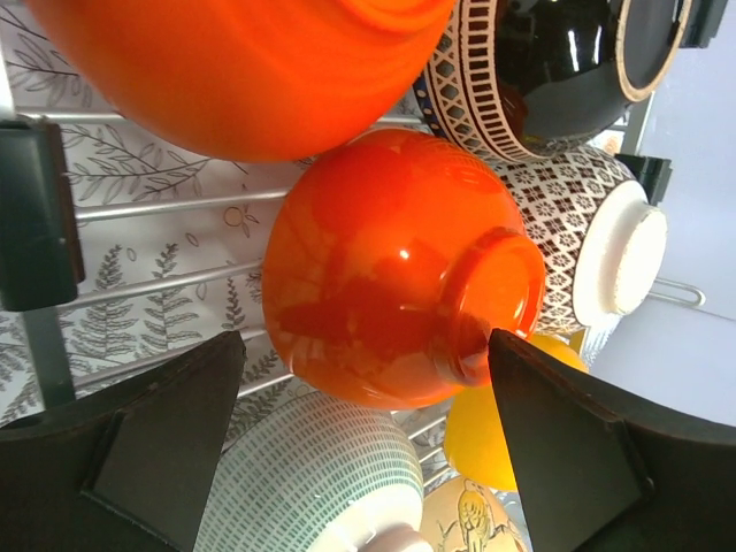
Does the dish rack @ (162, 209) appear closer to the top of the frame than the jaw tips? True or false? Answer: True
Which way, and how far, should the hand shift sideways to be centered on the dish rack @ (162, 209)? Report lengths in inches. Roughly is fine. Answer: 3 in left
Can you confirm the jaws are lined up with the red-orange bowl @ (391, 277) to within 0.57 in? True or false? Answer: False
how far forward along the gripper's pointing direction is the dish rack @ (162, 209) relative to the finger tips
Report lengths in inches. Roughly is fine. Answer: 2 in
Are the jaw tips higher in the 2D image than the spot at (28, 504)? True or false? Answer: True
